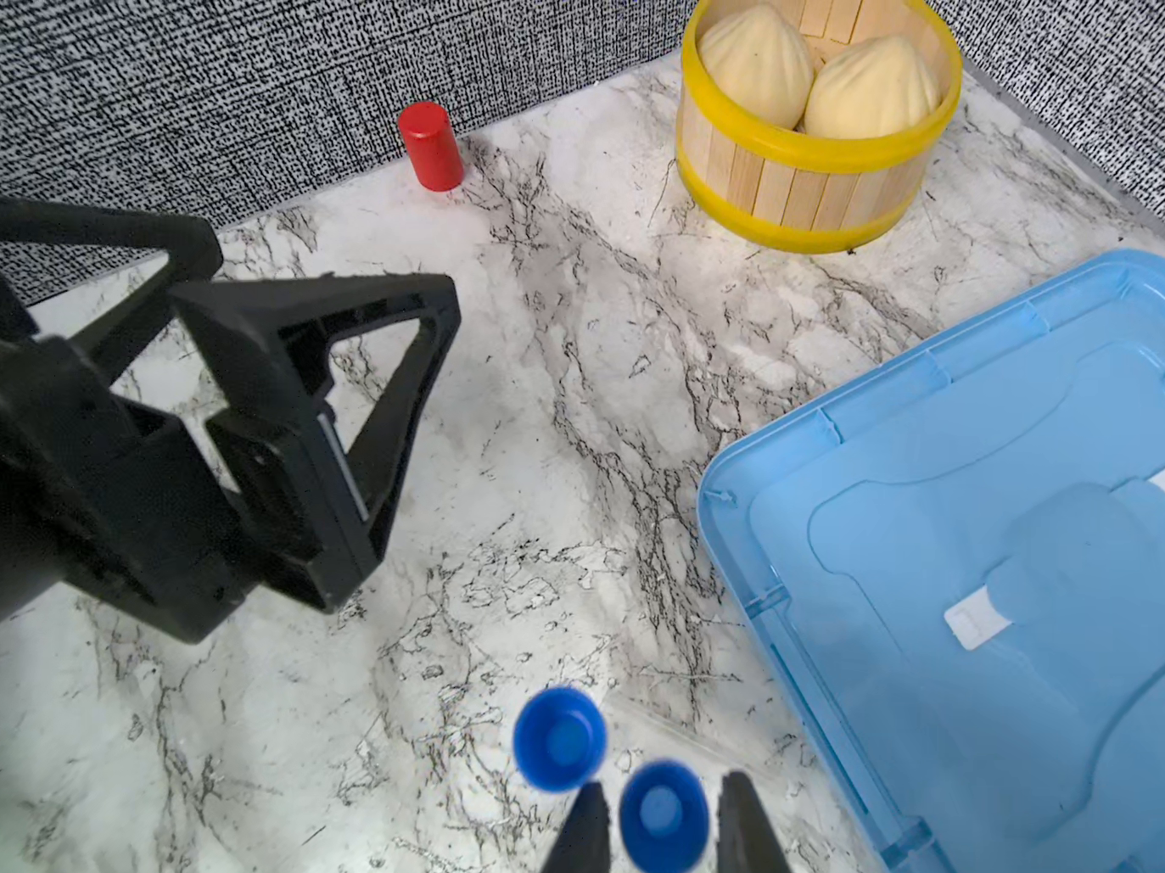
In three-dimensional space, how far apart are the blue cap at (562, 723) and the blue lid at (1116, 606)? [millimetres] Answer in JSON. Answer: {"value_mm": 290}
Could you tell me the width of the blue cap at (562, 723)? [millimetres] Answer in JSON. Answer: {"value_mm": 16}
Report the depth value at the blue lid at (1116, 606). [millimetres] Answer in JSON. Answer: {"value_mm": 269}
